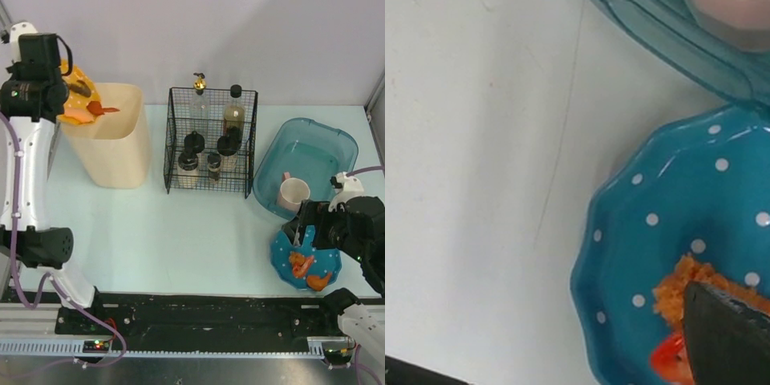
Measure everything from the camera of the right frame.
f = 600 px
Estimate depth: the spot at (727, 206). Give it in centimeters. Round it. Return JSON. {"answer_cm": 34}
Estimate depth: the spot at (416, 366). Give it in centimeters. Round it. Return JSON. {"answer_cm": 39}
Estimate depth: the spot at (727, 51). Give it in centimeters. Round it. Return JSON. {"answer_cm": 28}
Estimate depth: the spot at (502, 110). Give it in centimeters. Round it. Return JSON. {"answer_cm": 39}
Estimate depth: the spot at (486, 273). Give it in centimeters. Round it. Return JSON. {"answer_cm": 38}
